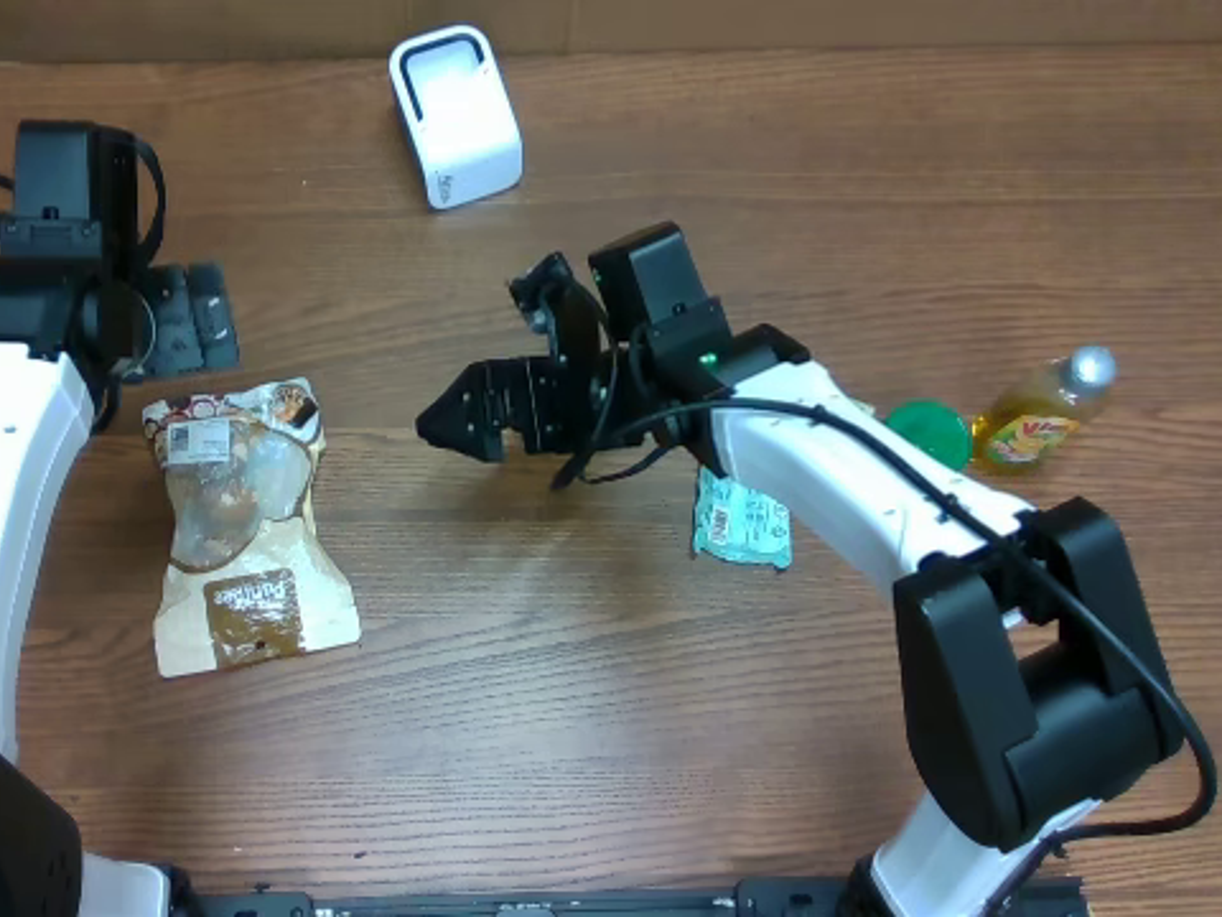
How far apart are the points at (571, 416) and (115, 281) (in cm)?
32.5
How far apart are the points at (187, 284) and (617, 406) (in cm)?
27.9
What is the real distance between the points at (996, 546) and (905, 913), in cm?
28.9
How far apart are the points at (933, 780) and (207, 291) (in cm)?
49.2
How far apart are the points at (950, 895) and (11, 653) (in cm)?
48.1
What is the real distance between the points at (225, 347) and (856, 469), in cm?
38.7
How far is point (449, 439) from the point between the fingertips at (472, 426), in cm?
6.2
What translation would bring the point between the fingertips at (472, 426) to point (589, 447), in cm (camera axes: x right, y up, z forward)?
8.0, -1.6, -6.2
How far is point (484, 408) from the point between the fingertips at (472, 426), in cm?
10.3
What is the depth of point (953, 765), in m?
0.49
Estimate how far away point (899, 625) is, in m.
0.48
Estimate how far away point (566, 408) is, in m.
0.77
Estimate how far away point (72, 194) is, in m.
0.57
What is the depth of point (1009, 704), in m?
0.46
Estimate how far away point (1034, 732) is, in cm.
46.3
